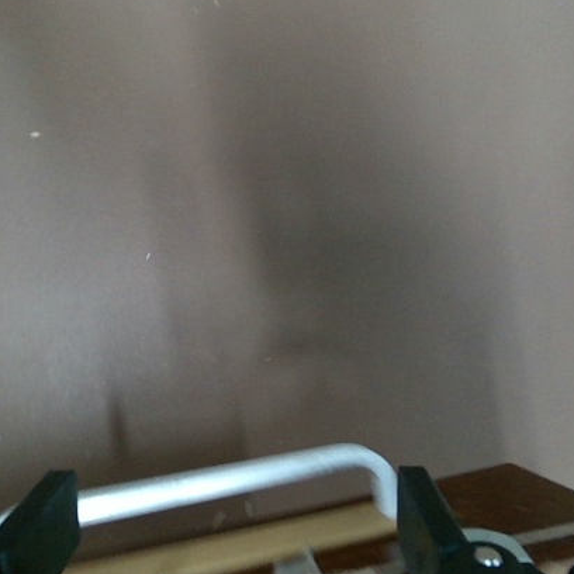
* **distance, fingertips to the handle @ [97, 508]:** 14.6cm
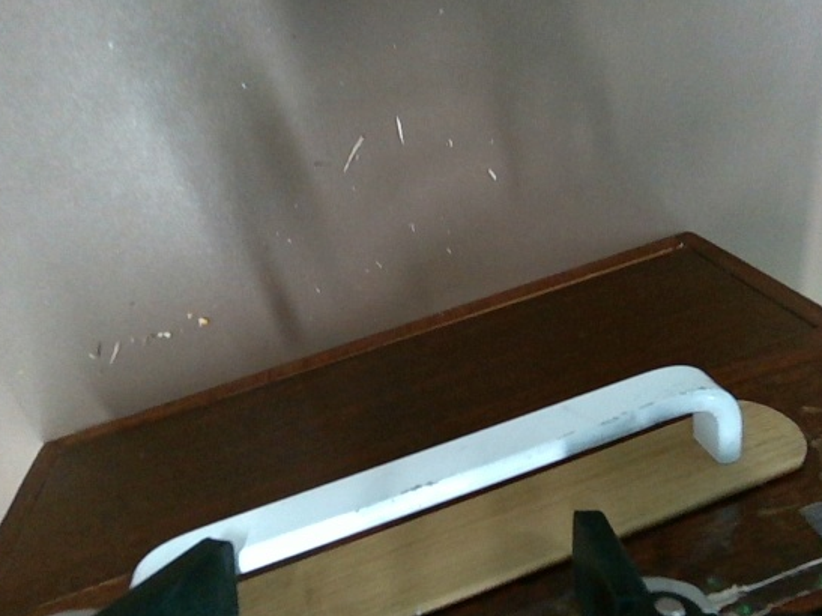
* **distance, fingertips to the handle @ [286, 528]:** 3.2cm
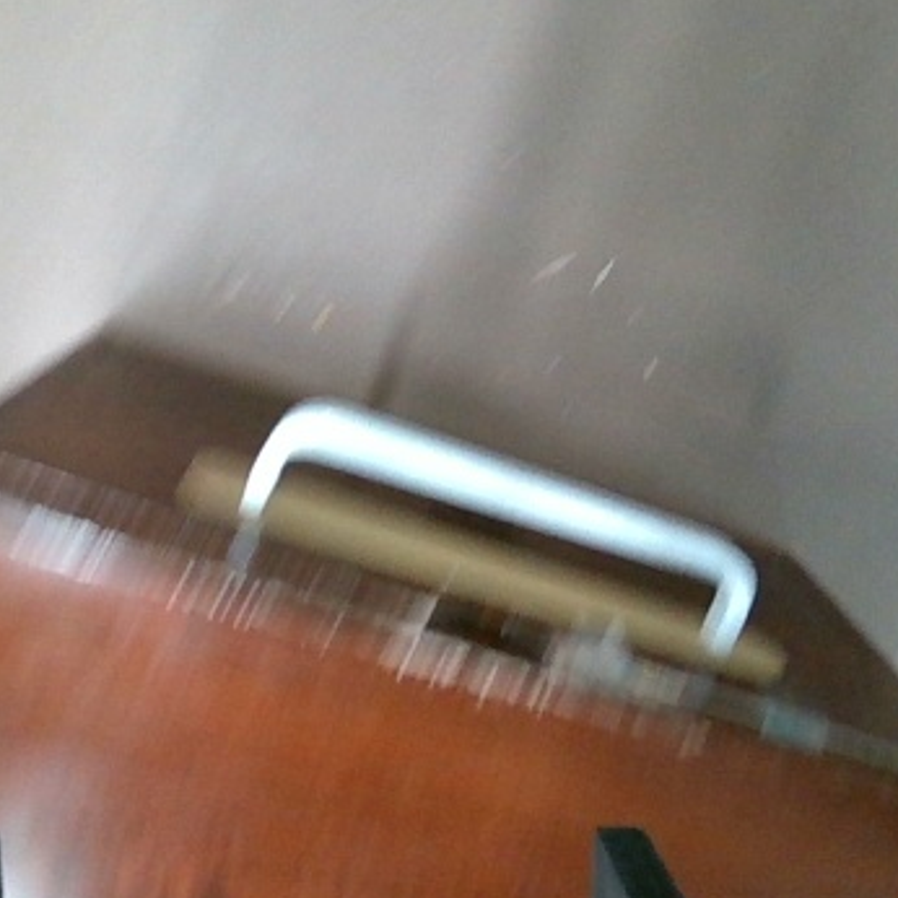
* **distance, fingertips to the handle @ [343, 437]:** 17.6cm
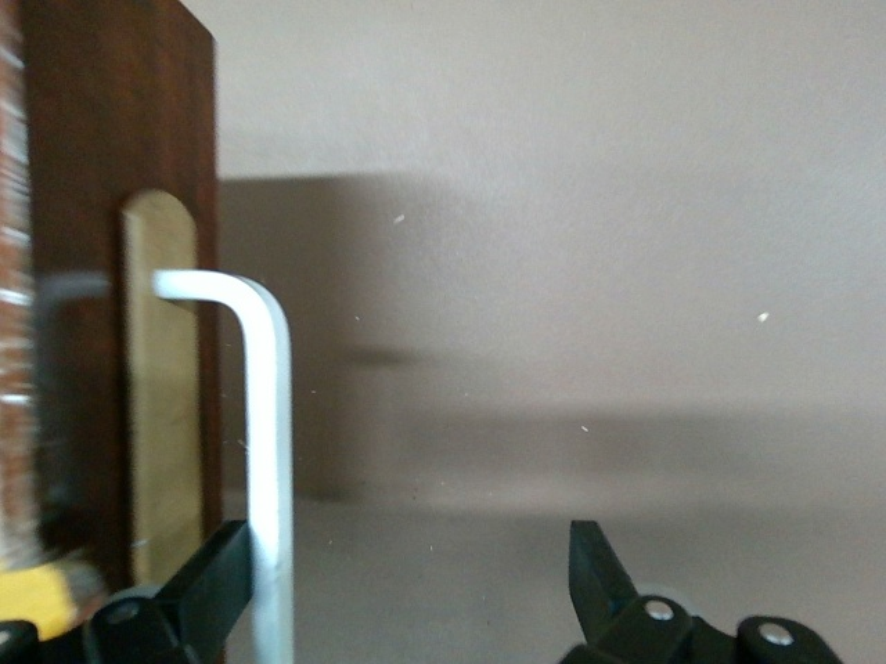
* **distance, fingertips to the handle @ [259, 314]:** 8.2cm
